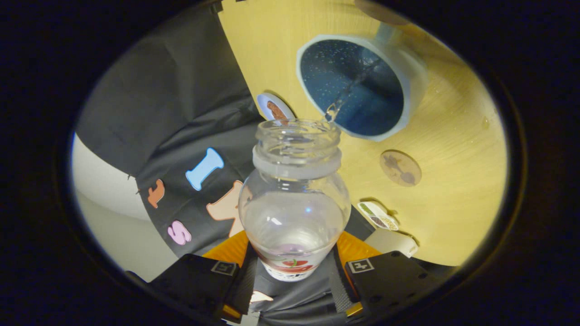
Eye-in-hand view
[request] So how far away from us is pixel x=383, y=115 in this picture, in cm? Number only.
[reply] 8.8
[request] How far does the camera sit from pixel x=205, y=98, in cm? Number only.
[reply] 78.5
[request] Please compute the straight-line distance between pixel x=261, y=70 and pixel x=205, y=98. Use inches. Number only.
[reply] 30.0
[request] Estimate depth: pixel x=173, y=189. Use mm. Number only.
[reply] 779
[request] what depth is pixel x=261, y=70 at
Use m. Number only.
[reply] 0.306
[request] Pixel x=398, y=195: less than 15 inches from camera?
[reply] Yep
